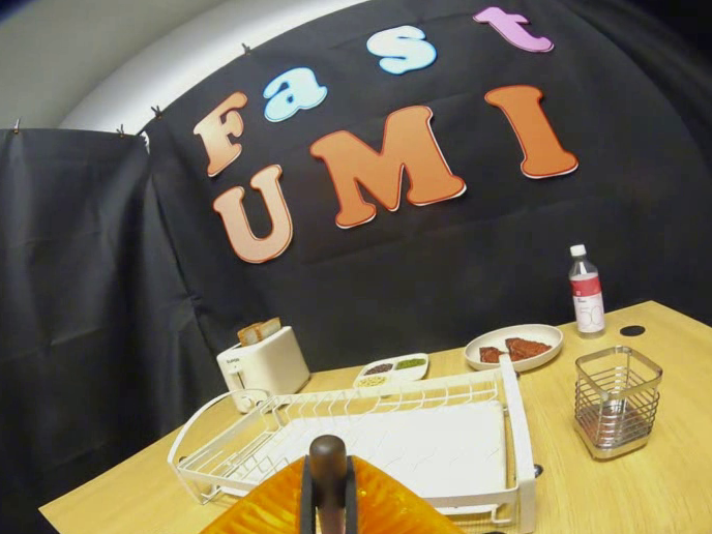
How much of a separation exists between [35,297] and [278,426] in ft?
2.783

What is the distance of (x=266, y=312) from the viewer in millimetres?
984

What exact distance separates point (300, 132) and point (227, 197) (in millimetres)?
328

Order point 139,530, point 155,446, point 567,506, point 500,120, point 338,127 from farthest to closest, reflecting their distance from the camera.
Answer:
point 338,127
point 500,120
point 155,446
point 139,530
point 567,506

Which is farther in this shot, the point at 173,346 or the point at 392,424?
the point at 173,346

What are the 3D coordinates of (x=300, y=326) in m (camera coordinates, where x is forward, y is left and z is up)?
(0.946, 0.158, -0.193)

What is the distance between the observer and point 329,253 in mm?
891

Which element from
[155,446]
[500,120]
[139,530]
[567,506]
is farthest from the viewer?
[500,120]

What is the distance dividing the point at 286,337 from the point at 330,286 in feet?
0.776

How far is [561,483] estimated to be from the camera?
203mm

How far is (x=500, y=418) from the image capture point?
0.348m

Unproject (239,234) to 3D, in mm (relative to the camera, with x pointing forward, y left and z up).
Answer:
(996, 352, 123)

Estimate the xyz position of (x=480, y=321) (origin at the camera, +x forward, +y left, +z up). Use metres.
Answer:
(0.760, -0.299, -0.138)

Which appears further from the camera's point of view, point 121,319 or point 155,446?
point 121,319

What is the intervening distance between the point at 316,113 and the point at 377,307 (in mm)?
645

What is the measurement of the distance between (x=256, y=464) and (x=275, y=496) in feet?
1.252

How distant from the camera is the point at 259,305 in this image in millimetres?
991

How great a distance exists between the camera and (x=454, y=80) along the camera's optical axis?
0.727 m

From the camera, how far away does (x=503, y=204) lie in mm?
724

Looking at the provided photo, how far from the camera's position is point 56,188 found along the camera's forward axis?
0.815 metres

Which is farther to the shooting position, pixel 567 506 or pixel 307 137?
pixel 307 137

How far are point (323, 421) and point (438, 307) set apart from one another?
439 millimetres

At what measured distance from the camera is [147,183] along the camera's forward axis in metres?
1.123
